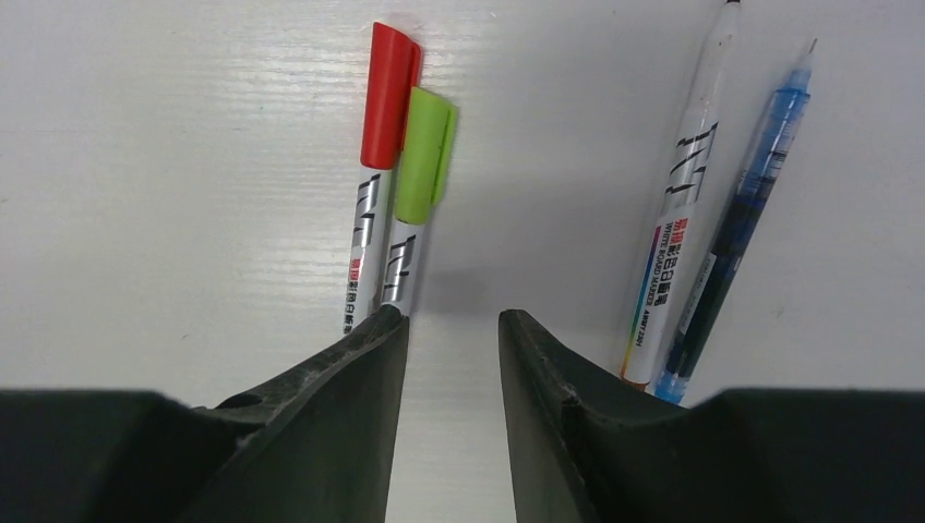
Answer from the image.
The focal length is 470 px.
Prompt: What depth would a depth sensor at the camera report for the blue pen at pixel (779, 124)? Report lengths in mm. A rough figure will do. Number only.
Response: 138

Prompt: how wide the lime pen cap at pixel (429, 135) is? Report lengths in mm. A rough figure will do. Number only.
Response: 15

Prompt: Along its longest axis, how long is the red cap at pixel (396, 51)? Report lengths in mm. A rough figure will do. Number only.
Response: 40

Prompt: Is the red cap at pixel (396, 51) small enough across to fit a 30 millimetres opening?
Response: Yes.

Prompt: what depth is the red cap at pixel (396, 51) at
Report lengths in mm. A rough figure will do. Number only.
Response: 136

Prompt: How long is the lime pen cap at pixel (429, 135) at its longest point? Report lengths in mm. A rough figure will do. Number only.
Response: 40

